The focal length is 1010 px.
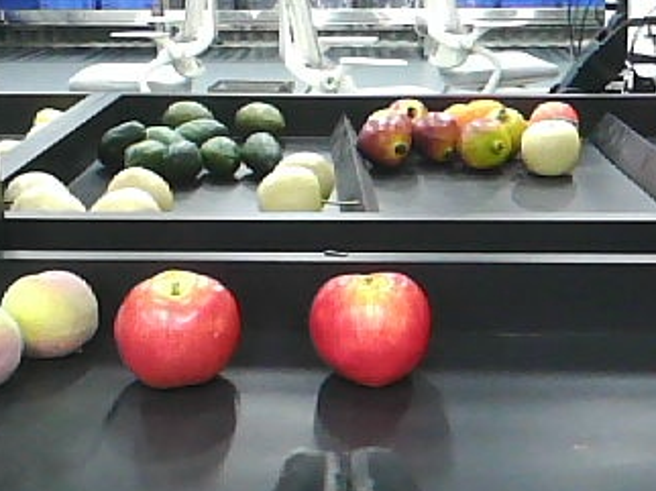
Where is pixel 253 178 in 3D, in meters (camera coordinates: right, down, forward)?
(-0.106, -0.095, 1.431)

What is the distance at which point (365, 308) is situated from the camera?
786mm

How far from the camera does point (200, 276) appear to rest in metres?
0.826

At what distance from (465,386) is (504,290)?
0.126m

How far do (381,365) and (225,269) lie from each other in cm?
19.3

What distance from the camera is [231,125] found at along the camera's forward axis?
5.452 feet

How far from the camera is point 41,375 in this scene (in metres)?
0.838

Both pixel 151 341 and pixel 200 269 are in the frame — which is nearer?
pixel 151 341

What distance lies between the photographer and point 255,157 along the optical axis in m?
1.421

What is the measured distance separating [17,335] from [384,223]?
37.0 centimetres

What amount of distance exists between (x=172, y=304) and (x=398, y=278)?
18.3 centimetres

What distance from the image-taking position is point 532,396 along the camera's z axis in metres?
0.795

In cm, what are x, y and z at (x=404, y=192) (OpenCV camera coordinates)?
(10.1, -7.1, 135.1)

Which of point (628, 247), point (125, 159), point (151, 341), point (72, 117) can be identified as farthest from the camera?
point (72, 117)

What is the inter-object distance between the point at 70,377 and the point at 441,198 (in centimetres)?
62.7

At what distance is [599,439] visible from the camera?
0.725m

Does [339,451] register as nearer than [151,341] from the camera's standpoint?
Yes

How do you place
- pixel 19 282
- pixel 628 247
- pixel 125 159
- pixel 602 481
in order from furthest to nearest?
pixel 125 159, pixel 628 247, pixel 19 282, pixel 602 481

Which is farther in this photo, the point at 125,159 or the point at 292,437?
the point at 125,159

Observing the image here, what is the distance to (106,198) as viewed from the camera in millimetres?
1080

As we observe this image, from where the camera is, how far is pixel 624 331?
91.3 cm

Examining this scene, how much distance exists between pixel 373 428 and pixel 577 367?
20.3 cm

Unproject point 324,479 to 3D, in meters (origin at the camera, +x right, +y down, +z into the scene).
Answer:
(0.000, 0.025, 0.109)
